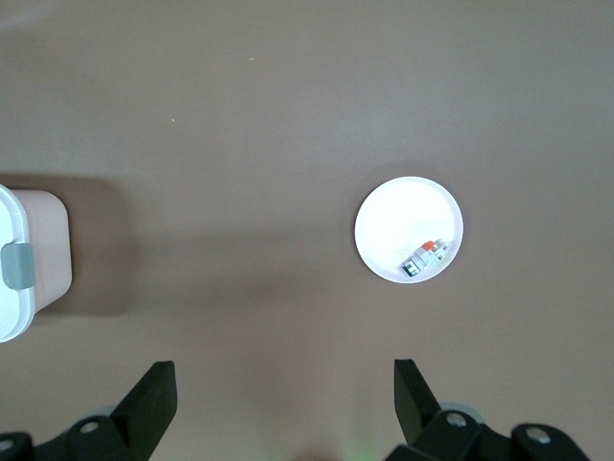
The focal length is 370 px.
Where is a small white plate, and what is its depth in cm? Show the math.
Location: (410, 211)
Endpoints: (355, 230), (462, 230)
Size in pixels = 462 - 355 = 107 px
Physical size ≈ 18.4 cm
Depth = focal length · physical size / size in pixels = 370 · 18.4 / 107 = 63.6 cm
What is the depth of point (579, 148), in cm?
62.1
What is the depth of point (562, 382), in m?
0.689
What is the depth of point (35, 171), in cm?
64.4
